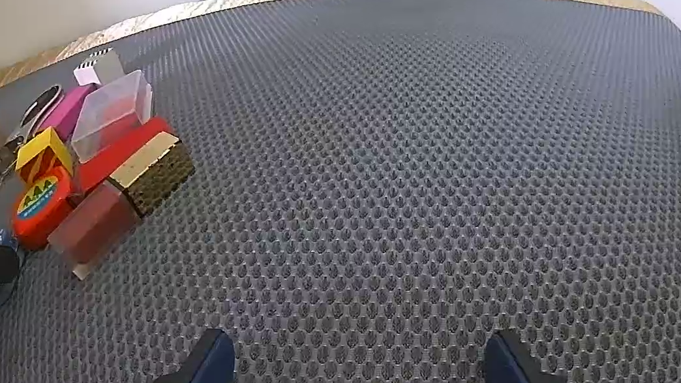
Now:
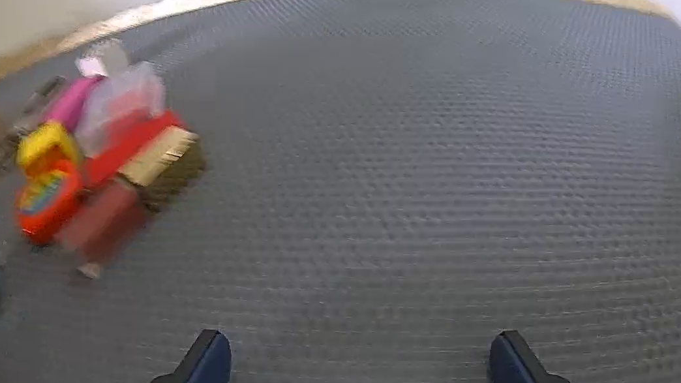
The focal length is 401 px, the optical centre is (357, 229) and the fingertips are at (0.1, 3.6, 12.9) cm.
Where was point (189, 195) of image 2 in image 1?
[178, 199]
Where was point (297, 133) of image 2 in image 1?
[283, 137]
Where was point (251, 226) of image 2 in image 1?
[240, 229]
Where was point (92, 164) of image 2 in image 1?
[84, 170]
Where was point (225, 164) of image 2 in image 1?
[213, 169]
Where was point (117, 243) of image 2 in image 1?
[106, 247]
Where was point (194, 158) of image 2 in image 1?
[183, 163]
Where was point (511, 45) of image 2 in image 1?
[499, 47]
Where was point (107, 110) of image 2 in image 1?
[101, 117]
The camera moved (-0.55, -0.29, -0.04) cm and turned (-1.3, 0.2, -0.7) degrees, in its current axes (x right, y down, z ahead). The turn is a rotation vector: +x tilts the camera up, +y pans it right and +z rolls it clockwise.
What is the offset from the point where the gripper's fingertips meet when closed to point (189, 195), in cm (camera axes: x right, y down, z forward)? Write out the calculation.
Match in image 1: (178, 199)
Lens distortion: too large to triangulate
Depth by eye ≈ 17.3 cm
Right of the camera ≈ -7.7 cm
Down from the camera ≈ -1.6 cm
Offset = (right, down, depth) − fingertips = (-7.7, -1.6, 17.3) − (0.1, 3.6, 12.9) = (-7.8, -5.2, 4.4) cm
Would the fingertips close on that exact spot? no
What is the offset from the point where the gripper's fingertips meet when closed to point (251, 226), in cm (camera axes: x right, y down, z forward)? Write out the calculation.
Match in image 1: (240, 229)
Lens distortion: too large to triangulate
Depth by eye ≈ 16.0 cm
Right of the camera = (x − centre x) × depth ÷ focal length = (251 − 357) × 16.0 ÷ 401 = -4.2 cm
Down from the camera = (y − centre y) × depth ÷ focal length = (226 − 229) × 16.0 ÷ 401 = -0.1 cm
Offset = (right, down, depth) − fingertips = (-4.2, -0.1, 16.0) − (0.1, 3.6, 12.9) = (-4.3, -3.7, 3.1) cm
Would the fingertips close on that exact spot? no
